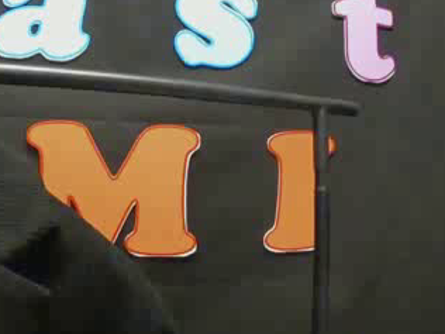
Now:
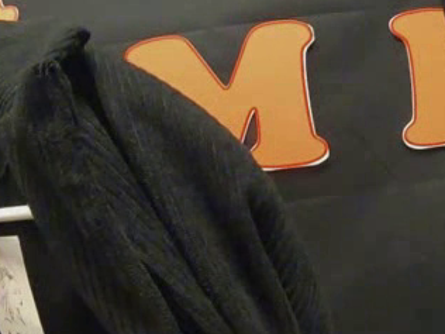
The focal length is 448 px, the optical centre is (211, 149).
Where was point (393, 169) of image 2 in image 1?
[250, 267]
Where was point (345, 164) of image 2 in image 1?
[209, 258]
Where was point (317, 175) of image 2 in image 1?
[183, 266]
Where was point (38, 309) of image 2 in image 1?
out of view
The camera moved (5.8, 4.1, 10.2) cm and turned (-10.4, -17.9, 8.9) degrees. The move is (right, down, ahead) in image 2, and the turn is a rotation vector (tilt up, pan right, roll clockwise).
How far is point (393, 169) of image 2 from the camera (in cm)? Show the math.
In image 1: (250, 267)
Lens distortion: too large to triangulate
Depth: about 89.3 cm
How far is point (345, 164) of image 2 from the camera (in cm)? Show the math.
In image 1: (209, 258)
Lens distortion: too large to triangulate
Depth: about 90.5 cm
